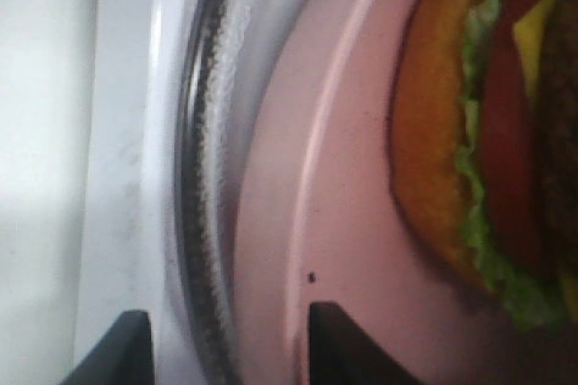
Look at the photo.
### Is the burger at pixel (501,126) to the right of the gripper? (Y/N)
Y

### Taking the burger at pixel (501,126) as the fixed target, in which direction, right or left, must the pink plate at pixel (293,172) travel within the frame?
right

